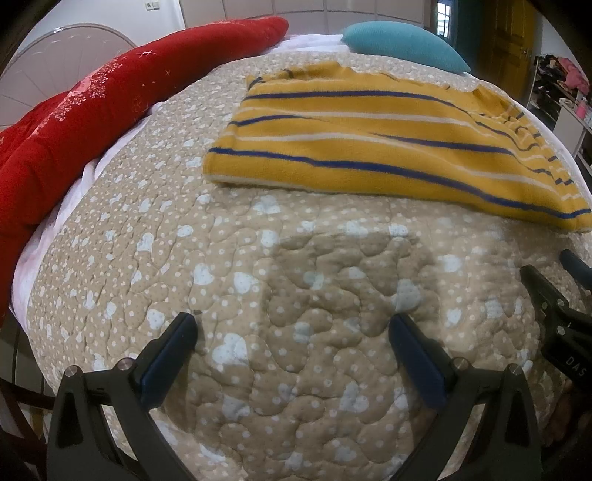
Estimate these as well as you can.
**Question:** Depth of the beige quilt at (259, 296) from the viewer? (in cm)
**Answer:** Roughly 11.4 cm.

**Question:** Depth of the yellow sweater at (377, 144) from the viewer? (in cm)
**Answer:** Roughly 13.2 cm.

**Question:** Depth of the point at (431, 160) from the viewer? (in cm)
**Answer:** Roughly 12.2 cm.

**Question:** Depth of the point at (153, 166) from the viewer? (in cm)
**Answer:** Roughly 20.0 cm.

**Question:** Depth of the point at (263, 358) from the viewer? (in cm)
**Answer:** Roughly 9.5 cm.

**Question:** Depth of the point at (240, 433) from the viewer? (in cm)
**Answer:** Roughly 7.5 cm.

